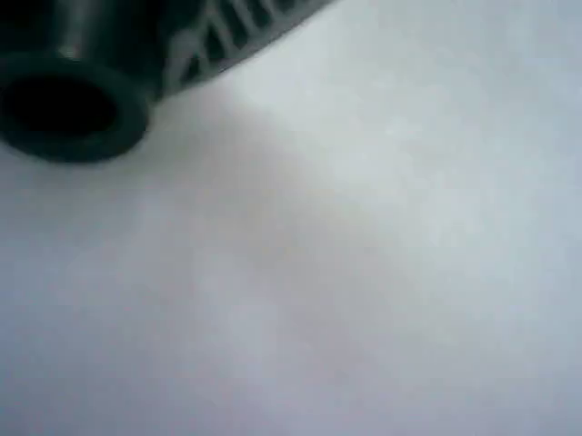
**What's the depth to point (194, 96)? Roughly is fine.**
Around 118 mm

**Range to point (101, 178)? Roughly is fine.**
Around 134 mm

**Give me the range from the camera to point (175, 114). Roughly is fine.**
Around 122 mm

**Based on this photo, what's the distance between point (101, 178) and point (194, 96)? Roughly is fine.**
Around 43 mm

